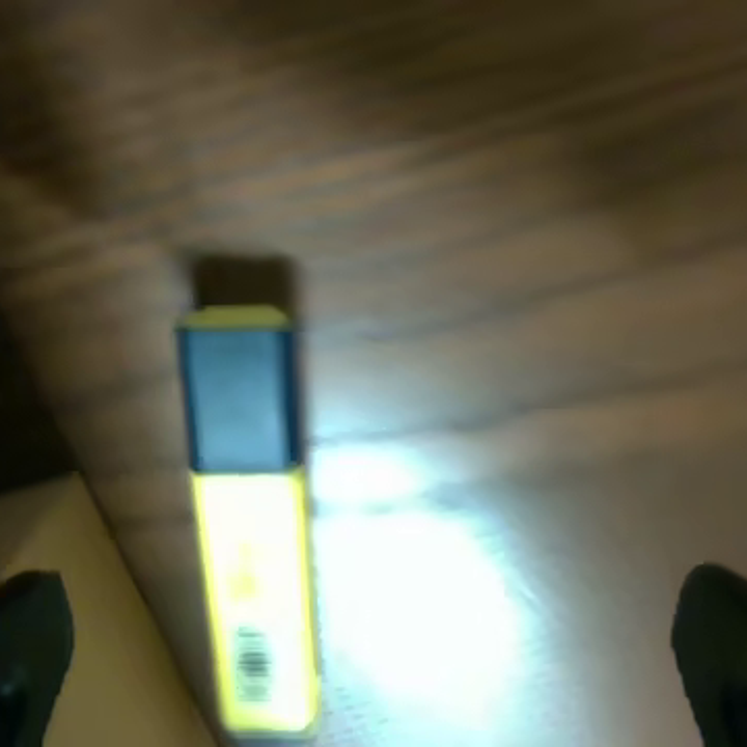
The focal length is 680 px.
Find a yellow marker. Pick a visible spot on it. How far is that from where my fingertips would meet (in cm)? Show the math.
Where the fingertips would meet: at (363, 617), depth ≈ 9.5 cm
Yellow marker: at (235, 339), depth ≈ 13.4 cm
Ahead = object depth - fingertip depth = 13.4 - 9.5 = 3.9 cm
Right of the fingertips ≈ -2.6 cm
Down from the fingertips ≈ -4.1 cm
Total distance = √(ahead² + right² + down²) = √(3.9² + (-2.6)² + (-4.1)²) = 6.2 cm
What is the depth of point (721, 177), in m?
0.140
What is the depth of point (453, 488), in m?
0.164
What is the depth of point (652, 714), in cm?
18.9
